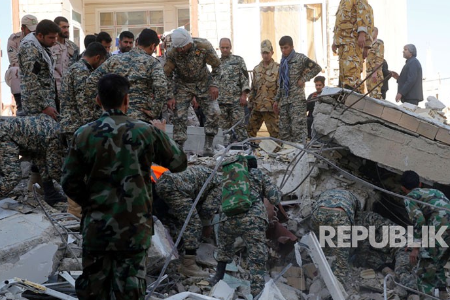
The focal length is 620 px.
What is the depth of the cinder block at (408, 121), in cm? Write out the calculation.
Edge pixels: (399, 119), (418, 126)
Real size ≈ 24.8 cm
Size in the image = √((418 - 399)² + (126 - 119)²) = 20 px
Distance = focal length · real size / size in the image = 620 · 24.8 / 20 = 768.8 cm
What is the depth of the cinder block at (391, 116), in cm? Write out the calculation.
Edge pixels: (382, 112), (400, 118)
Real size ≈ 23.6 cm
Size in the image = √((400 - 382)² + (118 - 112)²) = 19 px
Distance = focal length · real size / size in the image = 620 · 23.6 / 19 = 770.1 cm
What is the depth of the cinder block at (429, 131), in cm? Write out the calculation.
Edge pixels: (418, 126), (436, 134)
Real size ≈ 24.3 cm
Size in the image = √((436 - 418)² + (134 - 126)²) = 20 px
Distance = focal length · real size / size in the image = 620 · 24.3 / 20 = 753.3 cm
